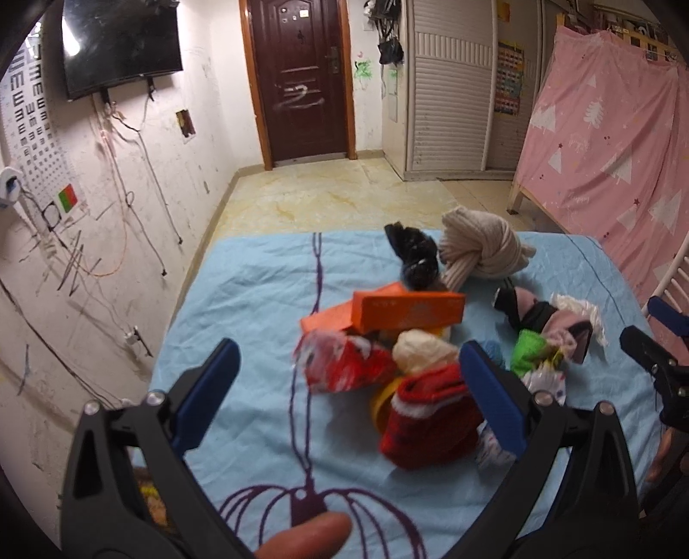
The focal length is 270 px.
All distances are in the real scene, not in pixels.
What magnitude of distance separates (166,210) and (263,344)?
128.3 cm

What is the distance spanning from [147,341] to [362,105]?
7.925 feet

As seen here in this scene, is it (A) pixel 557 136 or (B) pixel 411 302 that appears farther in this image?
(A) pixel 557 136

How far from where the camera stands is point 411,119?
168.4 cm

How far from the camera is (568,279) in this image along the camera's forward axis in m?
0.243

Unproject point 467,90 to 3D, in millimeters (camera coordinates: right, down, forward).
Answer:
(903, -1389, 1530)

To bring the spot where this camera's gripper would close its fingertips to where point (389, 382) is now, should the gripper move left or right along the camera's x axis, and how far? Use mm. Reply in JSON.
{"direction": "right", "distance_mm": 25}

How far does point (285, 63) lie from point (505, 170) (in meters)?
2.251

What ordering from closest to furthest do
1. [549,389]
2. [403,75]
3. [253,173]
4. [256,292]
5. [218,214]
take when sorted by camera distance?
[549,389] < [256,292] < [403,75] < [218,214] < [253,173]

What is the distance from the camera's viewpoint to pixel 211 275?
0.882 ft

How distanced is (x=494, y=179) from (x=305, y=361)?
2.574 metres

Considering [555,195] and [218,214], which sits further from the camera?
[218,214]

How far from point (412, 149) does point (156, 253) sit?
6.070ft

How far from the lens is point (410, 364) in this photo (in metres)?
0.156

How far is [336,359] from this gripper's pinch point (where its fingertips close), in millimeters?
27

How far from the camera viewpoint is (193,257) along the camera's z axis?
136.5cm

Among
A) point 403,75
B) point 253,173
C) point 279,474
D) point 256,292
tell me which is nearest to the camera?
point 279,474

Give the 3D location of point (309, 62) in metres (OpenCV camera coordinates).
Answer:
(-0.342, -1.837, 1.773)

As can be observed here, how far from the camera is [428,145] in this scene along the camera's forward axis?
1.861m

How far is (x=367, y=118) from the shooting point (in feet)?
7.233

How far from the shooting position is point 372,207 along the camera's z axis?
5.863ft

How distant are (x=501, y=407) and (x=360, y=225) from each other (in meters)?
1.604

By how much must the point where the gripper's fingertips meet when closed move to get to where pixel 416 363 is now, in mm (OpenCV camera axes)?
(42, 22, 23)

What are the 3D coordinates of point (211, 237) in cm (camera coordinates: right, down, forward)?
(-94.4, -23.7, 164.5)

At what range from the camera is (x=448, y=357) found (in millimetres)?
146

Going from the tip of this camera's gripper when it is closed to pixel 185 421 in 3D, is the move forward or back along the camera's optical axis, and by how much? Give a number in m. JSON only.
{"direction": "back", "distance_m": 0.071}

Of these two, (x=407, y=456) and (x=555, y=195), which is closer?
(x=407, y=456)
